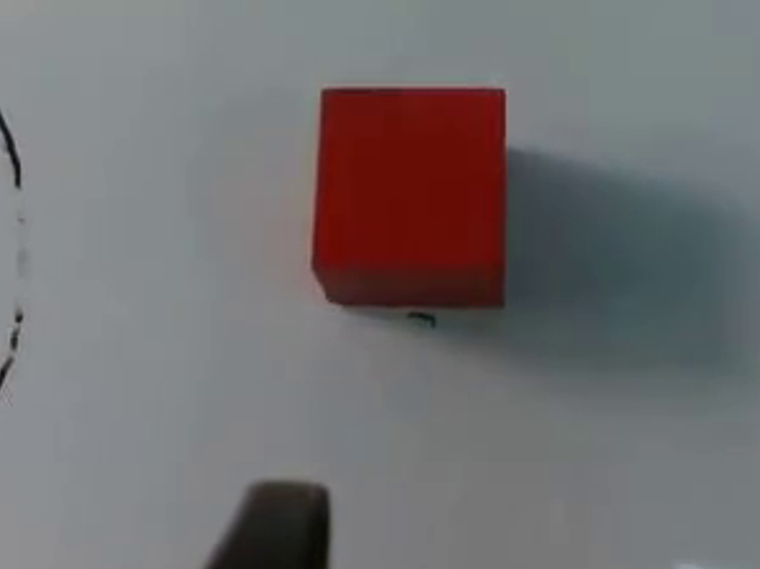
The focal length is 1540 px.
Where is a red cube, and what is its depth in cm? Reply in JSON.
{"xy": [413, 156], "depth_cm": 39.5}
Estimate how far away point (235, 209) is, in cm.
45.1
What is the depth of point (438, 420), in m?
0.428
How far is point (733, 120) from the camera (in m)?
0.446
